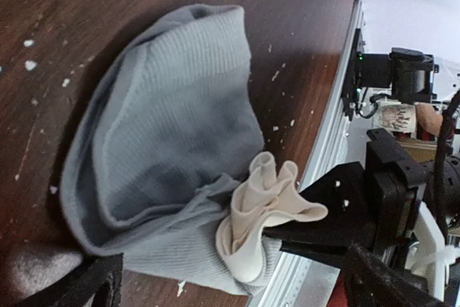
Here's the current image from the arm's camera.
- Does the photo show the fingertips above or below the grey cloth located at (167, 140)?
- below
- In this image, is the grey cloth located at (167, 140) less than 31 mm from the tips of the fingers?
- no
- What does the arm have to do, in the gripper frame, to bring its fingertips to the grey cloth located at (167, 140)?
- left: 29 mm, up: 35 mm and forward: 35 mm
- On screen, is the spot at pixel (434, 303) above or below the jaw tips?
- below
